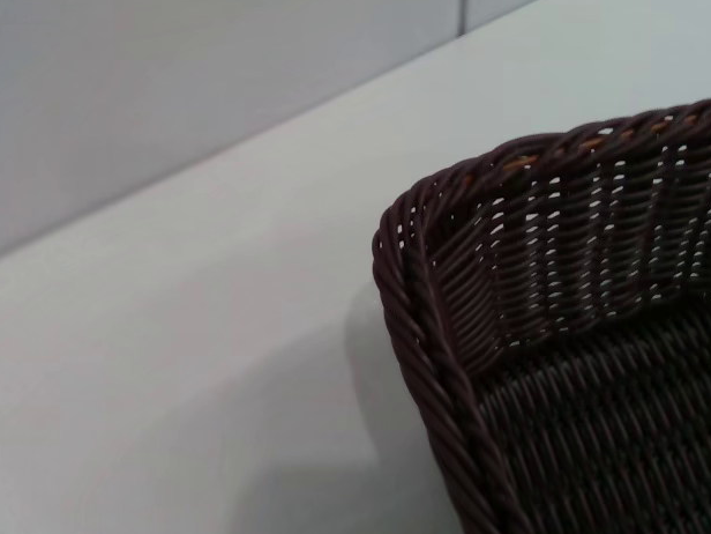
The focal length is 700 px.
For the point at [549, 376] and the point at [72, 154], which is farther from the camera?
[A] the point at [72, 154]
[B] the point at [549, 376]
A
For the point at [233, 125] and the point at [552, 425], which is farther from the camera?
[A] the point at [233, 125]
[B] the point at [552, 425]
A
For the point at [661, 492] and the point at [328, 358], which is farther from the camera?
[A] the point at [661, 492]
[B] the point at [328, 358]
B
Checking: how far is the point at [588, 302] from my camera right now?
[A] 37.5 centimeters
[B] 22.4 centimeters
[C] 8.0 centimeters
[D] 13.4 centimeters
A
how far the point at [588, 302] from the point at [233, 125]
[A] 16.7 centimeters
[B] 27.4 centimeters
[C] 45.1 centimeters
[D] 74.2 centimeters
B
